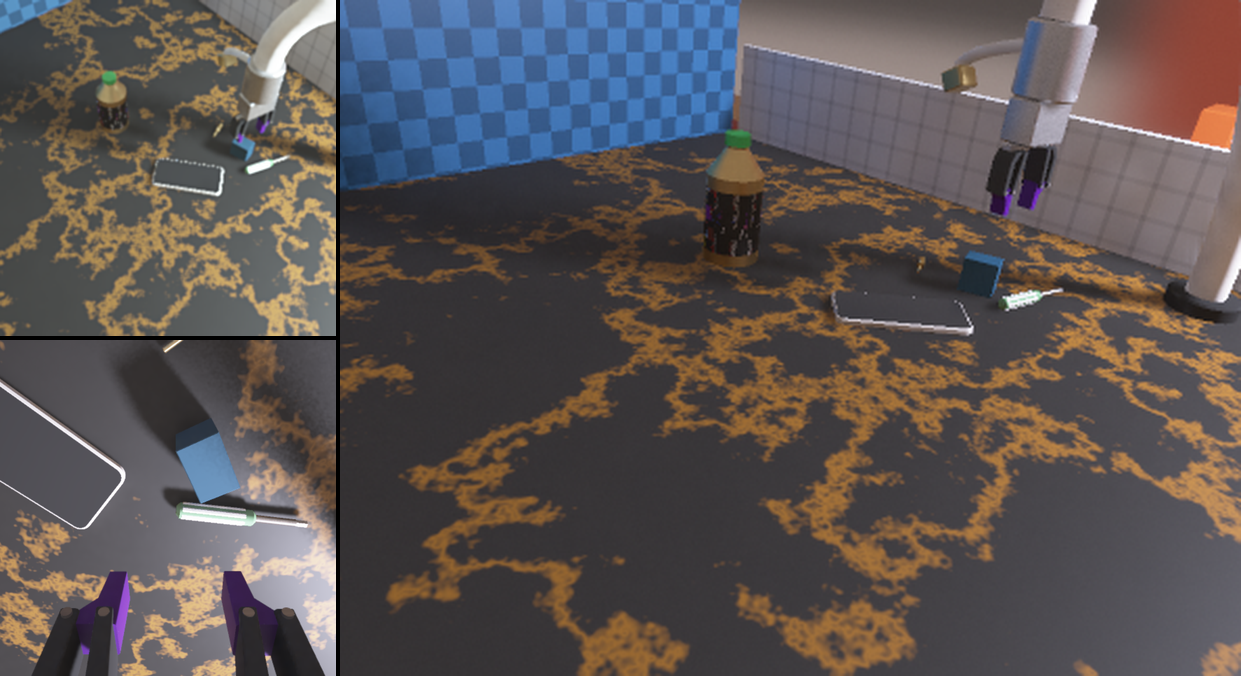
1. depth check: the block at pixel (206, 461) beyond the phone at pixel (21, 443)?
no
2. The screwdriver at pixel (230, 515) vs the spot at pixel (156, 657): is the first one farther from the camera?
no
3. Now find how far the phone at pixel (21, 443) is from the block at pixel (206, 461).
about 14.5 cm
